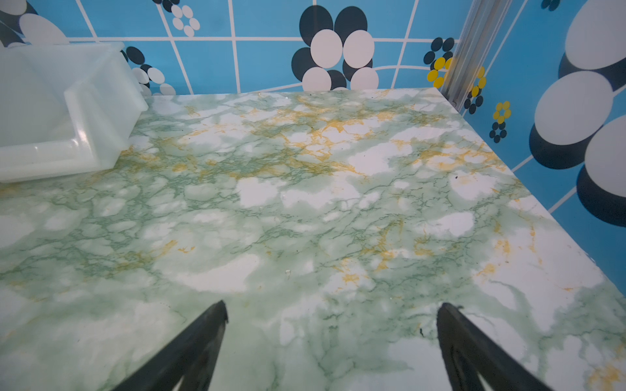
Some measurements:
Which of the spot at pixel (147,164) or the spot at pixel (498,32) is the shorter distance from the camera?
The spot at pixel (147,164) is nearer.

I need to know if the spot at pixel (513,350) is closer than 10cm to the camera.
Nope.

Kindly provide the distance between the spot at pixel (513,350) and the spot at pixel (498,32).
Around 41.6cm.

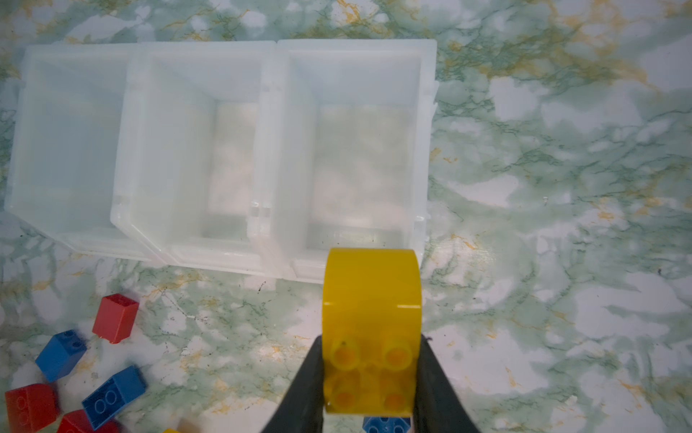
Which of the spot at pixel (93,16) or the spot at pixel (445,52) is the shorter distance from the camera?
The spot at pixel (445,52) is nearer.

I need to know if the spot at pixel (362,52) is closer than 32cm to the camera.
Yep.

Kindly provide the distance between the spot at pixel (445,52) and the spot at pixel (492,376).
Around 29.9cm.

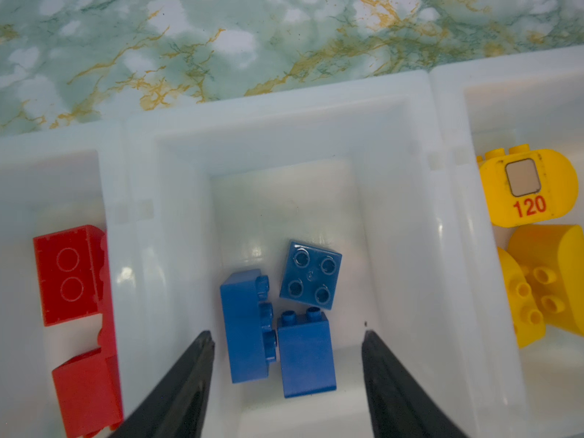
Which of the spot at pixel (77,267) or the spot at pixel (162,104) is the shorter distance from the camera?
The spot at pixel (77,267) is nearer.

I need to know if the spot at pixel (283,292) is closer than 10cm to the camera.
Nope.

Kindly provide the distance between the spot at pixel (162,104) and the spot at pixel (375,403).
Around 19.7cm.

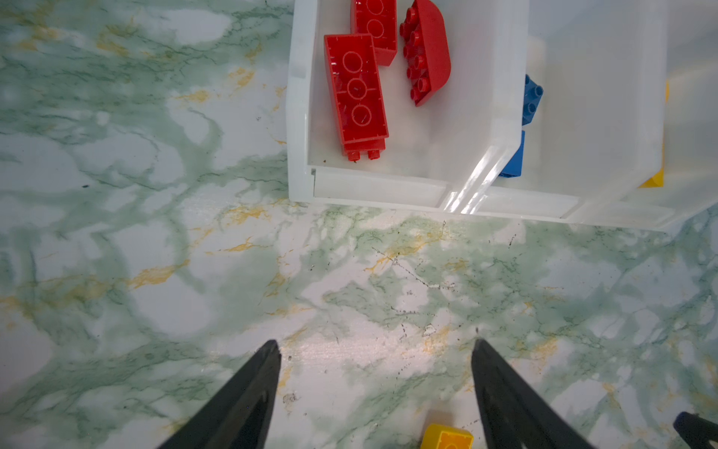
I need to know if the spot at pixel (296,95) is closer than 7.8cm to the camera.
Nope.

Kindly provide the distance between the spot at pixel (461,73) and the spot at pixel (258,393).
Around 20.5cm.

